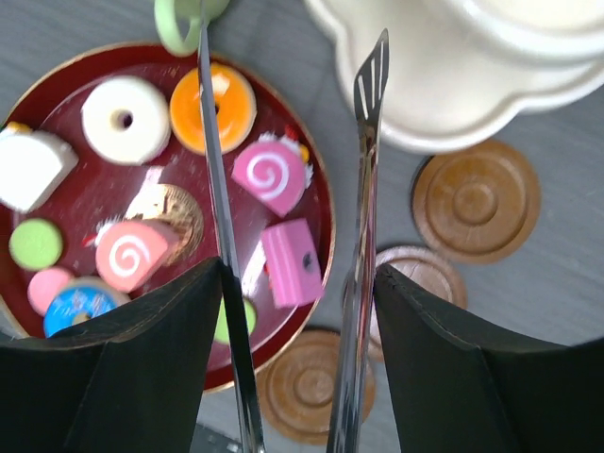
Which side of the pale green mug do I nudge, left or right, so it ends up closer to the middle of the image?
left

Suppose a toy car drives from the pale green mug straight to the photo's left side. Does it have to cross the middle of the photo?
no

